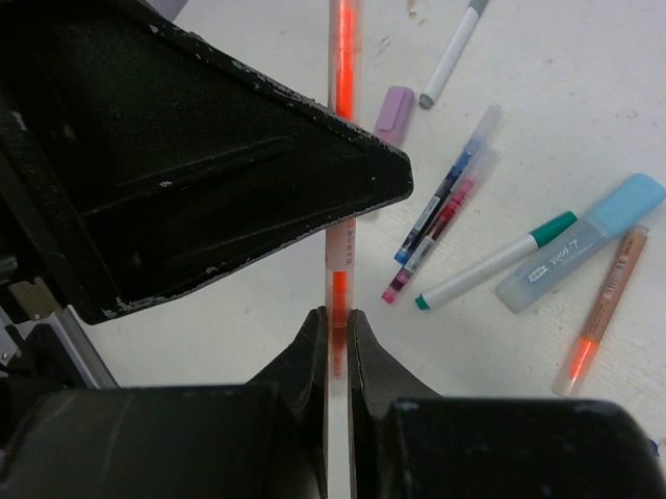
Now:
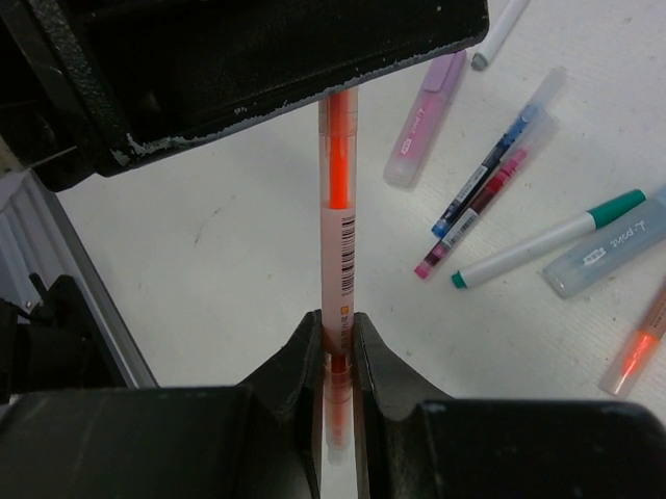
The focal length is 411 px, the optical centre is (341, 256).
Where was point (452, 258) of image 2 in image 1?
[414, 282]
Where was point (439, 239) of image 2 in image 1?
[402, 266]
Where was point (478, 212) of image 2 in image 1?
[434, 239]
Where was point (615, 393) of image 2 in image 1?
[566, 395]
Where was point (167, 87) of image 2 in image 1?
moved
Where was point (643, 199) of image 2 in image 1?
[575, 219]
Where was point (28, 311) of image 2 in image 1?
[5, 363]
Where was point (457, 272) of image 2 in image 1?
[420, 296]
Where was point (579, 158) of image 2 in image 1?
[519, 185]
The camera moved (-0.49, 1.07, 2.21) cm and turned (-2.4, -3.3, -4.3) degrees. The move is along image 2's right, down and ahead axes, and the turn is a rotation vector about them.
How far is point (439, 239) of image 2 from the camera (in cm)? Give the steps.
Same point in image 1: (402, 266)
Lens distortion: small
Corrected for the turn = (402, 266) rotated by (2.4, 3.3, 4.3) degrees = (426, 254)
Shift in y = 254 - 239 = 15 px
Pixels from centre = 254 - 256 = -2 px
Depth = (focal length · move down - pixels from centre · move ahead) / shift = (411 · 1.07 - (-2) · 2.21) / 15 = (439.77 - (-4.42)) / 15 = 444.19 / 15 = 29.6 cm
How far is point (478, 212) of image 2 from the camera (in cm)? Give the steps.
Same point in image 1: (434, 239)
Lens distortion: small
Corrected for the turn = (434, 239) rotated by (2.4, 3.3, 4.3) degrees = (461, 229)
Shift in x = 461 - 478 = -17 px
Pixels from centre = 461 - 341 = 120 px
Depth = (focal length · move right - pixels from centre · move ahead) / shift = (411 · (-0.49) - 120 · 2.21) / (-17) = (-201.39 - 265.2) / (-17) = -466.59 / (-17) = 27.4 cm
